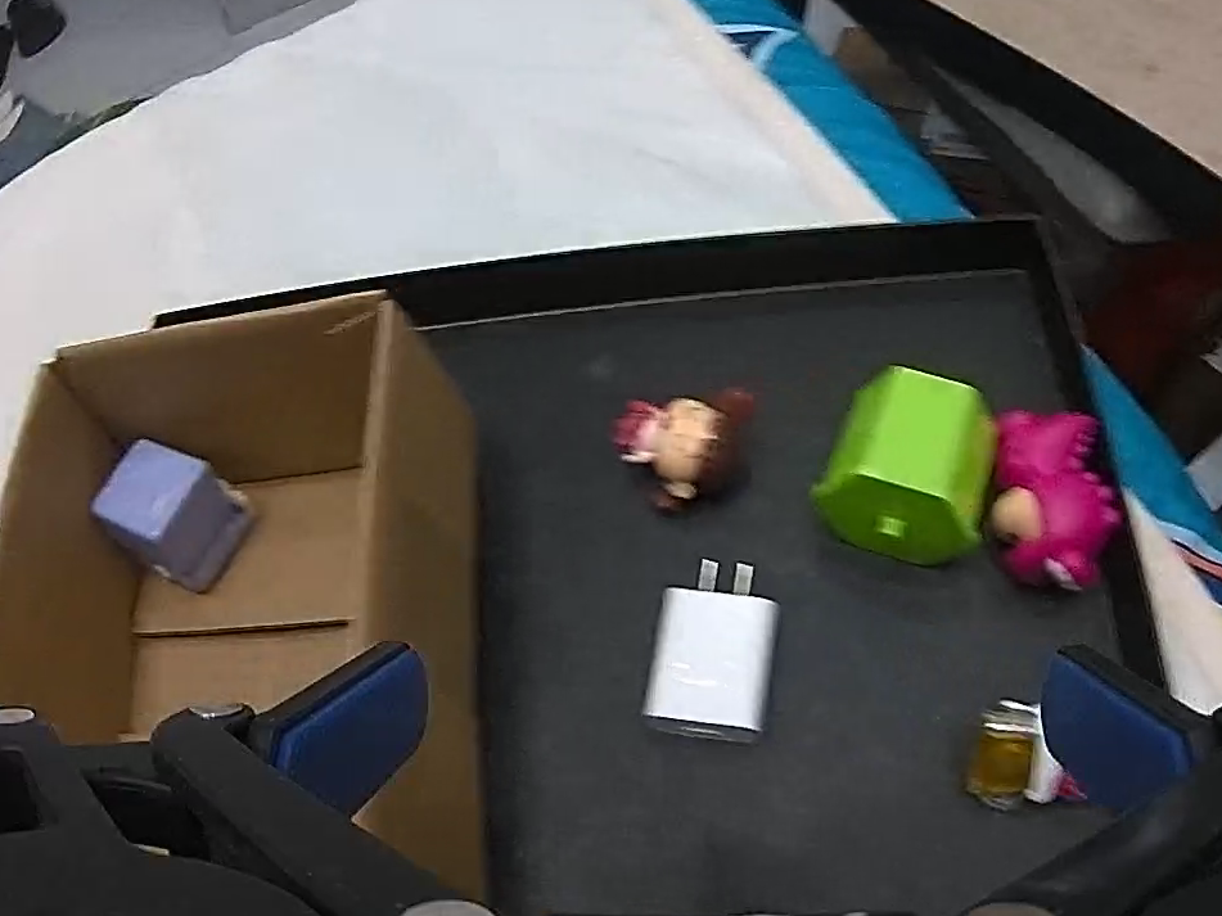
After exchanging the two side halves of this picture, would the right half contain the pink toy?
No.
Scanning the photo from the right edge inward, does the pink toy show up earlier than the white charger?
Yes.
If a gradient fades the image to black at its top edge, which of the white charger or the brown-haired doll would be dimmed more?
The brown-haired doll.
